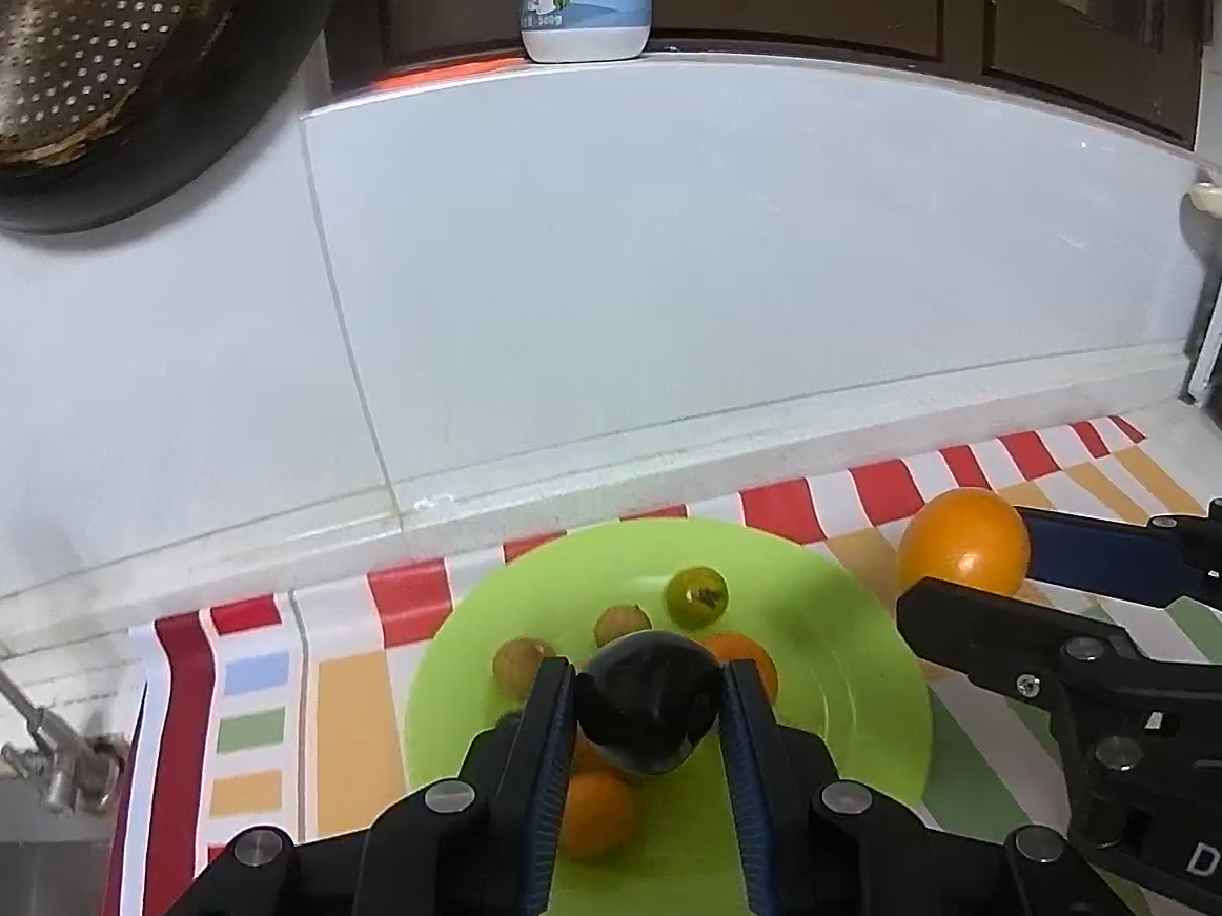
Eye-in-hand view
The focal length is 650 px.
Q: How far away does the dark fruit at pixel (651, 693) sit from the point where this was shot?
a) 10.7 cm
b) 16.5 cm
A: a) 10.7 cm
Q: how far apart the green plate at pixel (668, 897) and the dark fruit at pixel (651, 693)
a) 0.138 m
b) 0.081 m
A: a) 0.138 m
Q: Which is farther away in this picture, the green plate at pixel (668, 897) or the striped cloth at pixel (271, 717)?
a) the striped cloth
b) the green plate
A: a) the striped cloth
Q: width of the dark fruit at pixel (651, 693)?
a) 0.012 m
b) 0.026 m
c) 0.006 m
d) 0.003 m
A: b) 0.026 m
